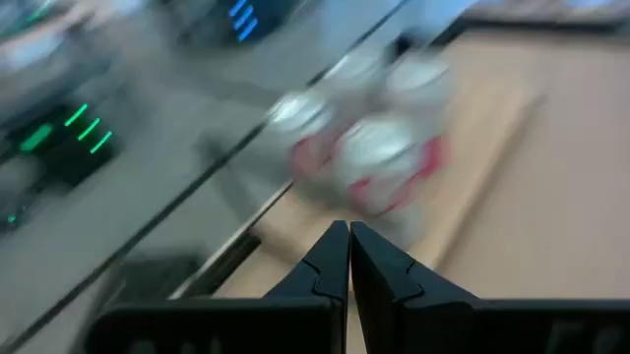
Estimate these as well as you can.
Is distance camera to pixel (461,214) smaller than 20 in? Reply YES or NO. YES.
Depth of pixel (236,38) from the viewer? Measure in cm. 290.9 cm.
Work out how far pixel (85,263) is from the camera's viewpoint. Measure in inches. 61.1 in.
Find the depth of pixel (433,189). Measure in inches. 14.4 in.
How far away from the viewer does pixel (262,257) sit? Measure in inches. 16.6 in.
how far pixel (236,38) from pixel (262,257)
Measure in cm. 293.3 cm.
